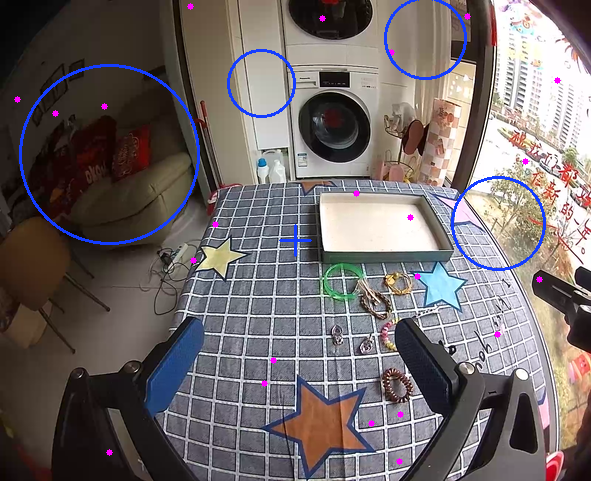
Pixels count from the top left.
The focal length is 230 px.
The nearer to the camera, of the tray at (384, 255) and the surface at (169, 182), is the tray at (384, 255).
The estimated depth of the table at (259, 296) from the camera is 0.409 metres.
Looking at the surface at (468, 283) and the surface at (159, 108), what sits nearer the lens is the surface at (468, 283).
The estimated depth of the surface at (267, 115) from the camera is 1.338 metres.
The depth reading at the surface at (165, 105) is 1.088 metres.
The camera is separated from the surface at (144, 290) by 1.101 metres.
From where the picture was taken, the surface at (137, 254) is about 1.290 metres away.
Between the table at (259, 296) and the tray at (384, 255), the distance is 0.252 metres.
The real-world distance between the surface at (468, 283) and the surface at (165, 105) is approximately 1.769 metres.
